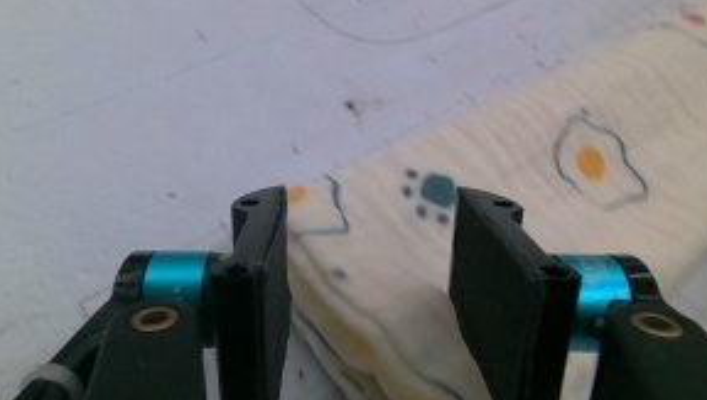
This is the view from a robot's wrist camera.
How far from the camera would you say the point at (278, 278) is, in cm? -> 8.4 centimeters, roughly.
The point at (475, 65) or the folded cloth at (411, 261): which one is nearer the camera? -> The folded cloth at (411, 261) is closest.
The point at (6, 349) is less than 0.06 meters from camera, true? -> no
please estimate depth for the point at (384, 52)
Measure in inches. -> Around 7.7 inches.
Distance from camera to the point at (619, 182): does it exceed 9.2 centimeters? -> yes
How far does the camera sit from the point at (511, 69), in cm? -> It's about 20.8 centimeters away.
